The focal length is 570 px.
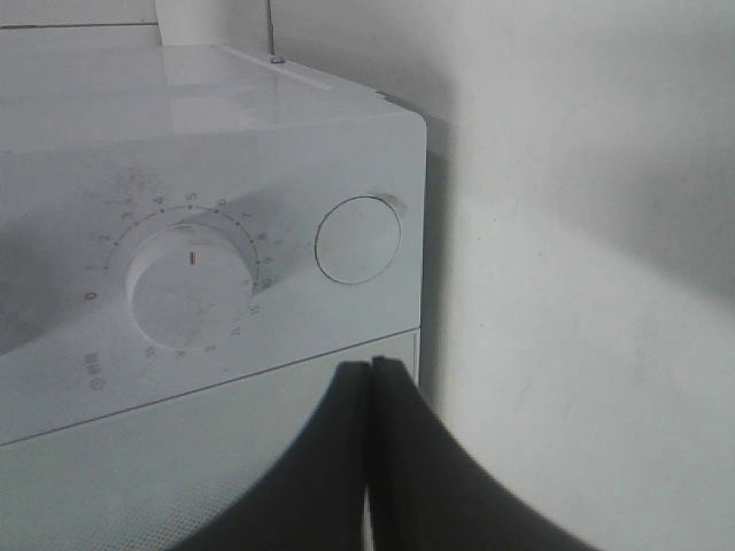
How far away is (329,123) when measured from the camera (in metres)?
0.206

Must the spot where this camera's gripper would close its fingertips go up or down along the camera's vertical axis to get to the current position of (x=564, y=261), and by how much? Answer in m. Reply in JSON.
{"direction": "up", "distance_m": 0.028}

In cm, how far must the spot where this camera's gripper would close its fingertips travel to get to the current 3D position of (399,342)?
13.8

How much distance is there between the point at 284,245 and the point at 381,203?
0.042 metres

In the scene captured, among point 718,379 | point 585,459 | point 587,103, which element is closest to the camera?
point 718,379

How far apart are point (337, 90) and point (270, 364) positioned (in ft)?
0.409

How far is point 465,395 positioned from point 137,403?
13.6 centimetres

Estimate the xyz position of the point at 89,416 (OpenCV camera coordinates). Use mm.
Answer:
(-98, 58, 204)

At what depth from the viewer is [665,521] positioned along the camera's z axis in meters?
0.166

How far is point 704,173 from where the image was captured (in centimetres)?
13.8

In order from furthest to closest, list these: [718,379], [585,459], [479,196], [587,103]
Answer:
[479,196], [585,459], [587,103], [718,379]

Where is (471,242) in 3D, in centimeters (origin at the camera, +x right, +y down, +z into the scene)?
(4.2, -0.4, 23.3)

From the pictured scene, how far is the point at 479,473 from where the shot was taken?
0.251ft

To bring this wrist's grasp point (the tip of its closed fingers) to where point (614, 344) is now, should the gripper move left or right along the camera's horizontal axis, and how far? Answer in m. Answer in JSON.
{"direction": "right", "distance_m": 0.074}

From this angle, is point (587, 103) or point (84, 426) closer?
point (587, 103)

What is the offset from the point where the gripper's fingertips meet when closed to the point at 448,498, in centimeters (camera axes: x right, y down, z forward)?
(1.0, -0.2, -5.1)

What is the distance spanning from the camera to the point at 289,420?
0.806ft

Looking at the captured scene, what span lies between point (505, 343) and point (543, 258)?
0.044 meters

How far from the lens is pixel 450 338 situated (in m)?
0.261

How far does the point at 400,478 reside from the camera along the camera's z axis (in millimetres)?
75

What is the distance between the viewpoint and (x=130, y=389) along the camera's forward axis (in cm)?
20.8

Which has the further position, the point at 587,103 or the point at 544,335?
the point at 544,335

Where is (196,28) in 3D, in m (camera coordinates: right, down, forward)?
(-0.198, -0.261, 0.671)

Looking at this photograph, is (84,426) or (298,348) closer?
(84,426)

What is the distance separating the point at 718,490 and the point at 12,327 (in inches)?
8.19

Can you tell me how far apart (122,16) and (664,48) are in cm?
94.3

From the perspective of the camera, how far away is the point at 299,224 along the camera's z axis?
213mm
